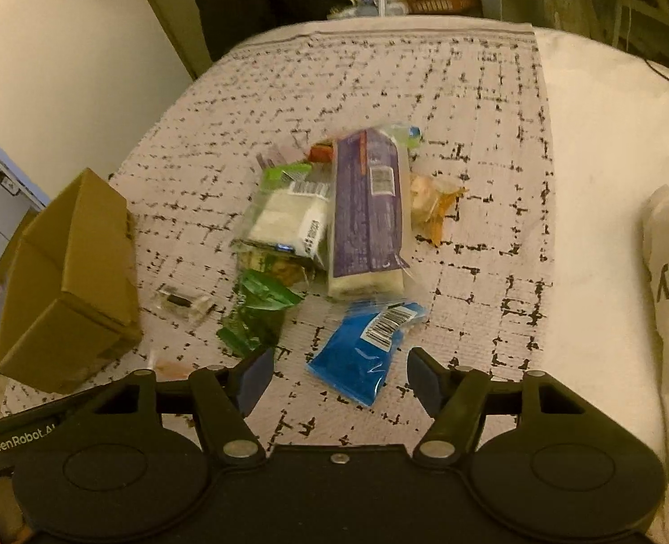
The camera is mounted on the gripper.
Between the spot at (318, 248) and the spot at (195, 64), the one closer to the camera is the spot at (318, 248).
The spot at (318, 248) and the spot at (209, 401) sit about 14.7 cm from each other.
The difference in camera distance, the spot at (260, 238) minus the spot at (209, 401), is 14.9 cm.
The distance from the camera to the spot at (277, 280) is 22.4 cm.
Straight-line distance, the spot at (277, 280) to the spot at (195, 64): 161.8 cm.
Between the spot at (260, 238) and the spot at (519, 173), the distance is 19.9 cm.
